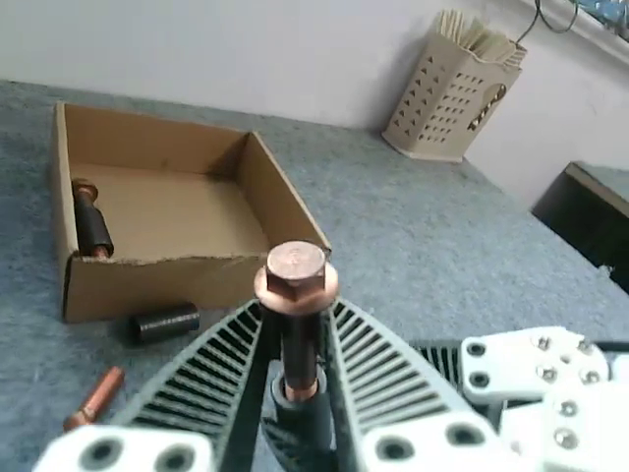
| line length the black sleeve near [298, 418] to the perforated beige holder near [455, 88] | 62 centimetres |
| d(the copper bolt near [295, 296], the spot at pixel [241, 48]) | 46 centimetres |
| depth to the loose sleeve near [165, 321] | 25 centimetres |
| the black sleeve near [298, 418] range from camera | 14 centimetres |
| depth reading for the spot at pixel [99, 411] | 21 centimetres |
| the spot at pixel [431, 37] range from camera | 64 centimetres |
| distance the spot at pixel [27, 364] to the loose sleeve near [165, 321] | 7 centimetres |
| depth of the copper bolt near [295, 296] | 10 centimetres |
